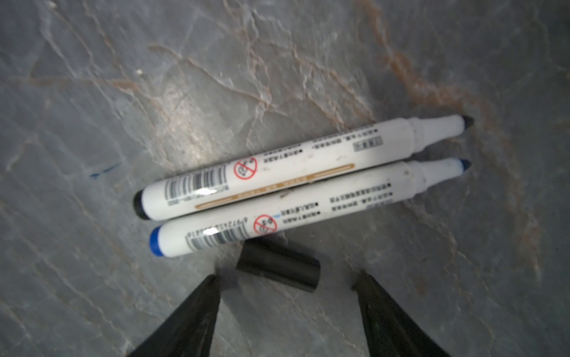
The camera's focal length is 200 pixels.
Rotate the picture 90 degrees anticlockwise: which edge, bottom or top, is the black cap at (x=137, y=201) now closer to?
bottom
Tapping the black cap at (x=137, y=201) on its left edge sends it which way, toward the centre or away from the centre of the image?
toward the centre
